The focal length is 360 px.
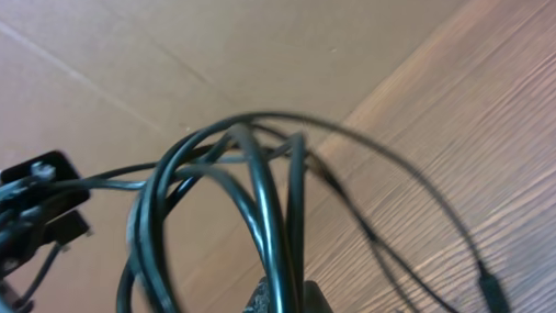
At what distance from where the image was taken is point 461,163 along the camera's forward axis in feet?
1.324

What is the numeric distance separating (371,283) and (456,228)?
11.8 centimetres

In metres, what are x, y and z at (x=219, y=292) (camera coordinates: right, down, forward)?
(-0.114, 0.269, 0.701)

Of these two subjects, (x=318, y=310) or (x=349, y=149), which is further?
(x=349, y=149)

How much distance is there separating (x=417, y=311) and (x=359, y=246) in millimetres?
128

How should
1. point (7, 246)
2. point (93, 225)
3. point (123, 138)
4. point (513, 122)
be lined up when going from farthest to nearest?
point (93, 225), point (123, 138), point (513, 122), point (7, 246)

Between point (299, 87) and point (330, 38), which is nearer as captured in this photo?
point (330, 38)

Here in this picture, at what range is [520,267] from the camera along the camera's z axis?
0.289 m

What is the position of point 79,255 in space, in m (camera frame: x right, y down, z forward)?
(-0.466, 0.233, 0.853)

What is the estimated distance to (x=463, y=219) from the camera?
14.20 inches

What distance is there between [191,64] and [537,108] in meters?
0.519

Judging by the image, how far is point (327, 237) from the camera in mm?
526

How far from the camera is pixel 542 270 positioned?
27.4 cm

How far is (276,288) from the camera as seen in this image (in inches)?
2.85

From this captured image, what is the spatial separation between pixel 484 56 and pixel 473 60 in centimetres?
1.5

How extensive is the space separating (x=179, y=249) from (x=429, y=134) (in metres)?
0.632

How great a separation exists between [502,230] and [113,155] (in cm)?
67.5

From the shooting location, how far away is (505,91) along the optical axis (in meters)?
0.410

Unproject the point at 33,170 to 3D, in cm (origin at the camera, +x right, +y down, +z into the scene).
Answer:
(-15.7, 0.9, 23.6)

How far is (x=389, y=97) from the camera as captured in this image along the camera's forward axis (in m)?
0.610

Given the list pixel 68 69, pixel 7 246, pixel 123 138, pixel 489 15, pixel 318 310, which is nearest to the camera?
pixel 318 310

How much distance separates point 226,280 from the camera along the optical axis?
707 mm

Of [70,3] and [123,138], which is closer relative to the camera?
[70,3]
